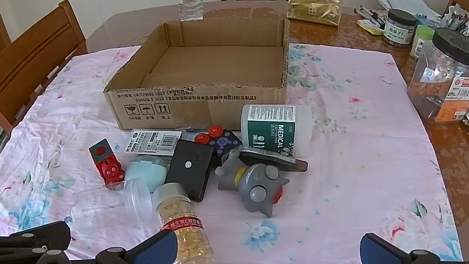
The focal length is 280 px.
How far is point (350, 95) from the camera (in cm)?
44.8
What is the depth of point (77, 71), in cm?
50.6
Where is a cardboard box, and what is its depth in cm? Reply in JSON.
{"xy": [193, 74], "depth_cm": 45.8}
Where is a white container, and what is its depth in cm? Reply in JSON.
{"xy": [282, 129], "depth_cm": 32.1}
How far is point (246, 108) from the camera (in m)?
0.330
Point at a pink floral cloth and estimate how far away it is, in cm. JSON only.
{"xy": [373, 175], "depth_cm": 34.6}
